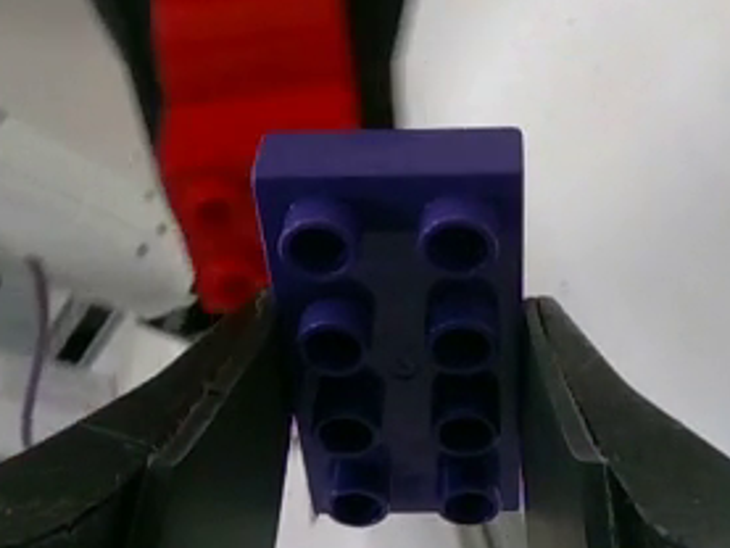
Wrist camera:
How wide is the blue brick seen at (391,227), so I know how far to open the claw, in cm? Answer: 3.0
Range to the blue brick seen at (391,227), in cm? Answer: 12.2
